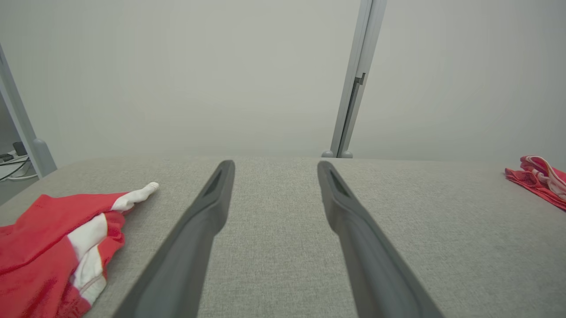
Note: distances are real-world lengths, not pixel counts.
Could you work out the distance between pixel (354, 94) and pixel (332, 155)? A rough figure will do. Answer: 209 millimeters.
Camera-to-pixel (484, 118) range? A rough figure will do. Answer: 702 millimeters.
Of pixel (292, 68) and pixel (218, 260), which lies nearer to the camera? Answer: Pixel (218, 260).
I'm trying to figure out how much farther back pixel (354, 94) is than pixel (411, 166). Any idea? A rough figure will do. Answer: 231 millimeters.
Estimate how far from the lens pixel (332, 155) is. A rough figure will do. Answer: 737 millimeters.
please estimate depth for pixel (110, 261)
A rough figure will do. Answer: 203 millimeters.
